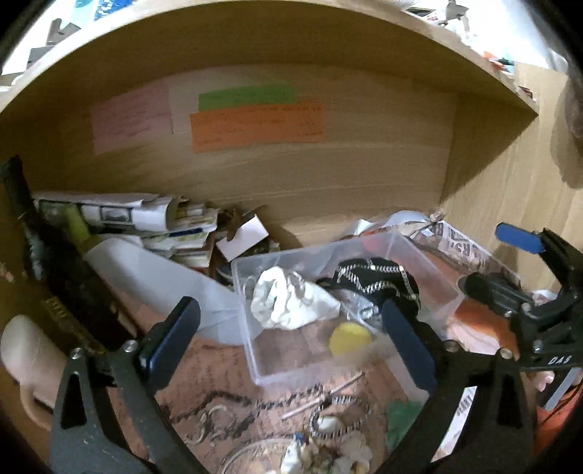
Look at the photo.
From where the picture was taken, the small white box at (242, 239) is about 0.311 meters away.
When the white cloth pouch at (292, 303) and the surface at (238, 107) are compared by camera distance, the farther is the surface at (238, 107).
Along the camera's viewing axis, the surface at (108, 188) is 0.276 meters out.
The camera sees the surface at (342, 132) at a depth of 0.333 meters.
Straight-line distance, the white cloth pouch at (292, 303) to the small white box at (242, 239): 0.121 meters.
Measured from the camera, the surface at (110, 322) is 0.169 meters away.
